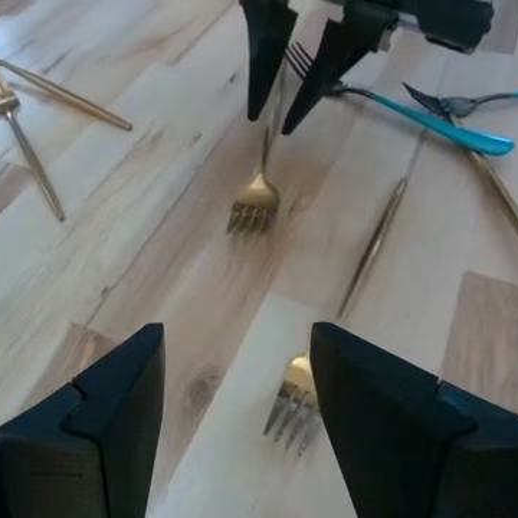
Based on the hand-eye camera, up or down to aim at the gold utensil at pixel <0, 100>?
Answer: Up.
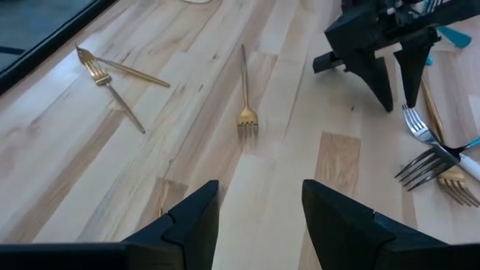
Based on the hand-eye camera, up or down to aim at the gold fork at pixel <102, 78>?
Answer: Up.
